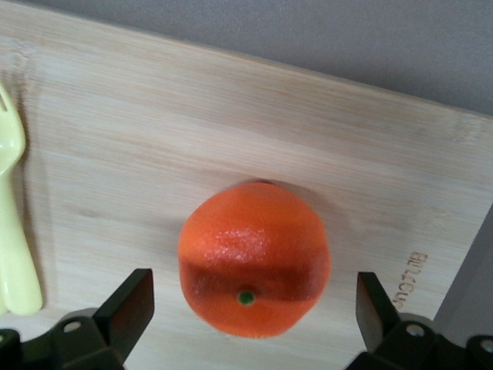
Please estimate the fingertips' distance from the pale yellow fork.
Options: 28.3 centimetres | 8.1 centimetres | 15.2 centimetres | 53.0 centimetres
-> 15.2 centimetres
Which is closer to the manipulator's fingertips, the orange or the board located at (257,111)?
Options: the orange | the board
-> the orange
